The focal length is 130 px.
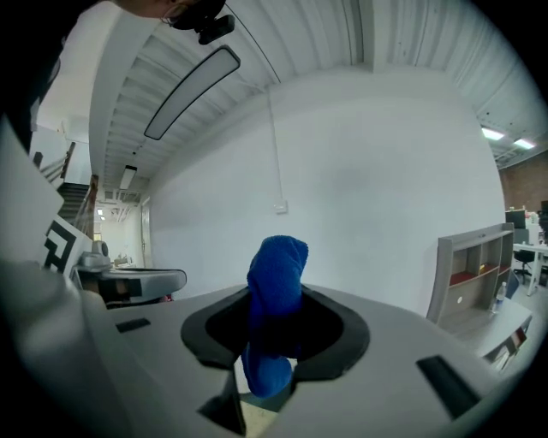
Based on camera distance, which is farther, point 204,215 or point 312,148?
point 204,215

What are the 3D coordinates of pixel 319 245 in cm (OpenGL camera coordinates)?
(28.5, -16.5, -78.1)

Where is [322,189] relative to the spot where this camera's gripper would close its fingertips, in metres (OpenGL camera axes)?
(0.310, 0.245, -0.672)

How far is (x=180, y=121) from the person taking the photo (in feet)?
3.982

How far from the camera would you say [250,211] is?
1010mm

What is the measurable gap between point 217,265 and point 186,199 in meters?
0.943

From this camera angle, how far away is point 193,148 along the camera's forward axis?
57.19 inches

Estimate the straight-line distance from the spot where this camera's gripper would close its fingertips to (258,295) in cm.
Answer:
2.6

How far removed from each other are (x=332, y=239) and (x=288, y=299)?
29.84 inches

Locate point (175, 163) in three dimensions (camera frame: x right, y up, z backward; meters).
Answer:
(-1.592, 0.899, -1.681)

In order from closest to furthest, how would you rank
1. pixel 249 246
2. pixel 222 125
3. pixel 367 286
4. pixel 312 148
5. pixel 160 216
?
pixel 367 286, pixel 312 148, pixel 249 246, pixel 222 125, pixel 160 216

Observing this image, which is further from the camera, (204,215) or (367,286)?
(204,215)

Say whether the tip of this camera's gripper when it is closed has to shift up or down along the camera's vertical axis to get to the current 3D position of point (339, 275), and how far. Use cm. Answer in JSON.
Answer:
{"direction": "down", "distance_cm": 29.7}

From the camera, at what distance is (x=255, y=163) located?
1.000 metres

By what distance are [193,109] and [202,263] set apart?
1.804m

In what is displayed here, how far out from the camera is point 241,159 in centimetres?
106.8

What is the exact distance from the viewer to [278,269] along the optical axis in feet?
0.274

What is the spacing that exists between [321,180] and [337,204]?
0.180 m

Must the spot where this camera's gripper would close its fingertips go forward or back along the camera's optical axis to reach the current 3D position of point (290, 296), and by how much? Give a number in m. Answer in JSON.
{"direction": "back", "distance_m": 0.028}

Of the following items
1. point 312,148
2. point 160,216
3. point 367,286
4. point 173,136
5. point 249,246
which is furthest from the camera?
point 160,216

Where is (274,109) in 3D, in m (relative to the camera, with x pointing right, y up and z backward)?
(0.000, 0.967, -0.937)

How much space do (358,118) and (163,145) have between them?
256.4 centimetres

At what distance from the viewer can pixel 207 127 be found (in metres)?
1.336

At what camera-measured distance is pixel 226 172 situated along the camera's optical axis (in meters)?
1.140

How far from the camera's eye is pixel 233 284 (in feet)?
3.545

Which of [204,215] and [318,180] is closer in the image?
[318,180]

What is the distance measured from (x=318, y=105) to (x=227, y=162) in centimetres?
93.4
